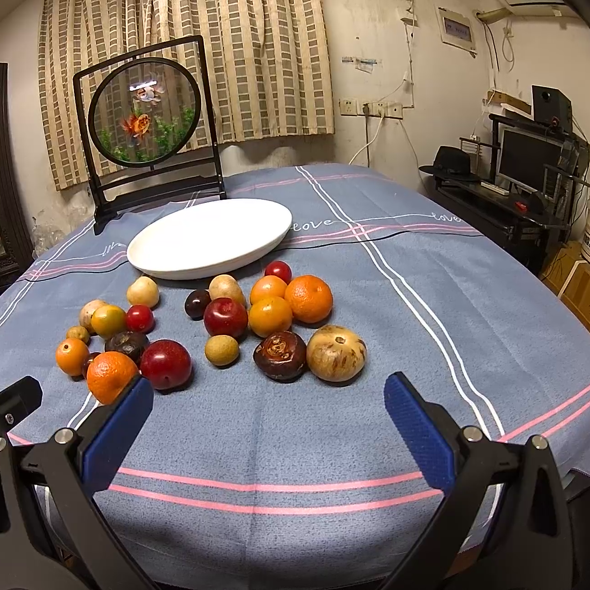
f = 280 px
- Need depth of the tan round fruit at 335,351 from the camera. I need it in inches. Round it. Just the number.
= 7
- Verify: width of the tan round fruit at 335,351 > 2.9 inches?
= no
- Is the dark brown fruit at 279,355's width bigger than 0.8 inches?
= yes
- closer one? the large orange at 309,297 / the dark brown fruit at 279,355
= dark brown fruit
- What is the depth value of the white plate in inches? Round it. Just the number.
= 17
